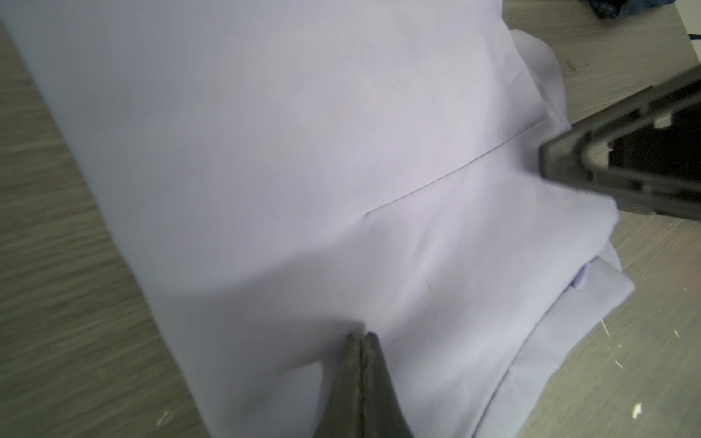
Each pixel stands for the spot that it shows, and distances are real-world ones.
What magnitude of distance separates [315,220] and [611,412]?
0.737ft

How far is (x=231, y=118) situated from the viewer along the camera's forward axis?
9.5 cm

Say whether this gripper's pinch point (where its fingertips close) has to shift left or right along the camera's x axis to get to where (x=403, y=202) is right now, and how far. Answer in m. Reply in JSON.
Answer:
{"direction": "right", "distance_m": 0.020}

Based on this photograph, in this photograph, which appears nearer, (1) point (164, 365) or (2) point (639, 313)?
(1) point (164, 365)

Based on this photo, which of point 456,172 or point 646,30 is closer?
point 456,172

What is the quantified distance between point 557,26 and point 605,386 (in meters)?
0.265

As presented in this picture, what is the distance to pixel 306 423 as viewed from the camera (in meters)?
0.097

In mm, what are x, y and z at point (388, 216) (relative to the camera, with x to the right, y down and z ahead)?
(13, 3, 103)

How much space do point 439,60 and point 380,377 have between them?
0.427 feet

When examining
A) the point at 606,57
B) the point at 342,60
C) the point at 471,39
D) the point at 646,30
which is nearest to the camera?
the point at 342,60

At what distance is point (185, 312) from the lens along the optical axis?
0.090 metres

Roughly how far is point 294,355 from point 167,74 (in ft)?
0.370

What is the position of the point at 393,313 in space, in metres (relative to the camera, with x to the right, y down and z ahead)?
(0.015, 0.043, 0.108)

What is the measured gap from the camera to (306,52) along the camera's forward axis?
101 millimetres

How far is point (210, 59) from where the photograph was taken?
9.5 cm

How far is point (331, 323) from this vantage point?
0.103 metres

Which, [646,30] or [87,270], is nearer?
[87,270]

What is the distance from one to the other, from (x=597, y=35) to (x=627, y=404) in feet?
0.974

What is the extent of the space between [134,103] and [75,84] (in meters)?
0.018

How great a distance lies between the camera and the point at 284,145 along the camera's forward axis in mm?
97

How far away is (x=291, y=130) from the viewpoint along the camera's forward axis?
0.320 ft

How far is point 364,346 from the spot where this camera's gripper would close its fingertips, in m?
0.014

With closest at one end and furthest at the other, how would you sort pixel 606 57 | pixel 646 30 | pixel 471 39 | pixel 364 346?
pixel 364 346 < pixel 471 39 < pixel 606 57 < pixel 646 30

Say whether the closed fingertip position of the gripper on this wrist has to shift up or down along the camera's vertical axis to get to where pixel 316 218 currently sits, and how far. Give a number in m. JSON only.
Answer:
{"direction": "up", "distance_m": 0.048}

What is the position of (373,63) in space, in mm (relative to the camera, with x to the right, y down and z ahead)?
(7, -61, 109)

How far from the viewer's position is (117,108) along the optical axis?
0.089m

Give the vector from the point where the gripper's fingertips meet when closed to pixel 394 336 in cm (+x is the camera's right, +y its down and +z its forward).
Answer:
(1.7, 0.1, 1.4)
